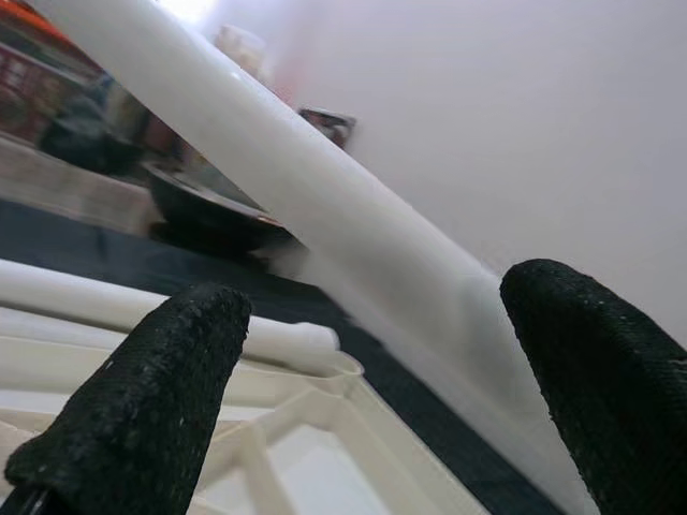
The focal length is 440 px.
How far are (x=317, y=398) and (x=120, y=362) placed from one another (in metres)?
0.358

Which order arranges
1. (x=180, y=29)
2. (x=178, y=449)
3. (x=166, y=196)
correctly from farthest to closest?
(x=166, y=196) > (x=180, y=29) > (x=178, y=449)

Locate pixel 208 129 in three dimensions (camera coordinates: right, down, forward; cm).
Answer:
(-4.2, -3.9, 13.3)

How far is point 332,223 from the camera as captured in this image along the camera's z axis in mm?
118

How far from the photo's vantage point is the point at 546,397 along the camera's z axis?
0.281 feet

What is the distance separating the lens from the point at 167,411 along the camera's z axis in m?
0.063

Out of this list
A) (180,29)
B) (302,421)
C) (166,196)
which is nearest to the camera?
(180,29)

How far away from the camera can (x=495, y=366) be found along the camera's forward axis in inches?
4.03

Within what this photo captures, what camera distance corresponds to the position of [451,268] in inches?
4.39

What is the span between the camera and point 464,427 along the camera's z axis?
22.33 inches

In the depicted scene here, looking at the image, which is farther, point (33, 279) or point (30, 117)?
point (30, 117)

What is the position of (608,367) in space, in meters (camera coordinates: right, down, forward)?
(0.041, 0.018, 0.068)

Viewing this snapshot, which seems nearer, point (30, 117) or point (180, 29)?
point (180, 29)

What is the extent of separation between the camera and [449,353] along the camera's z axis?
0.109 metres

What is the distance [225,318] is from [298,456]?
0.293 meters

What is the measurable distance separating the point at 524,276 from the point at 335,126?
3.325 ft

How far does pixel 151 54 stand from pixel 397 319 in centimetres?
11.2

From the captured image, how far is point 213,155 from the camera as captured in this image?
13.5 centimetres

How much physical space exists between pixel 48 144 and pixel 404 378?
941 millimetres

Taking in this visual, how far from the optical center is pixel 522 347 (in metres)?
0.098

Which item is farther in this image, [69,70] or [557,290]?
[69,70]

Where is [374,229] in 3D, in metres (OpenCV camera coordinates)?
(0.007, -0.007, 0.115)

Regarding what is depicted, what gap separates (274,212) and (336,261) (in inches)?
0.93
